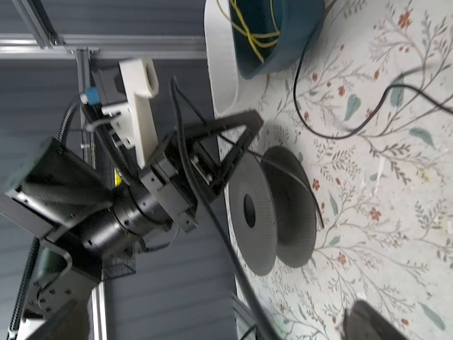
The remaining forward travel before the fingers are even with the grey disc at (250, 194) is 33.5 cm.
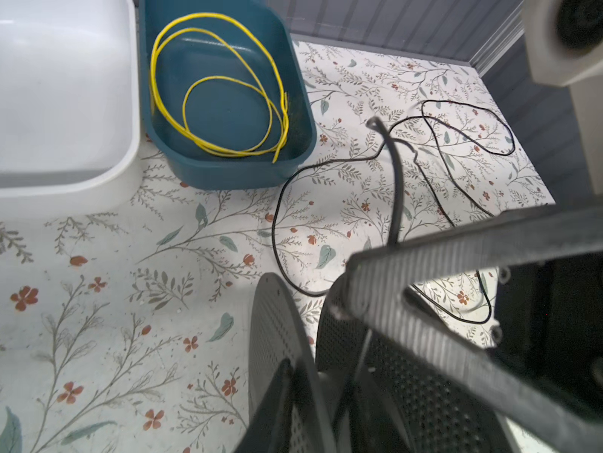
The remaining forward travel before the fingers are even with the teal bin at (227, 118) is 28.9 cm.
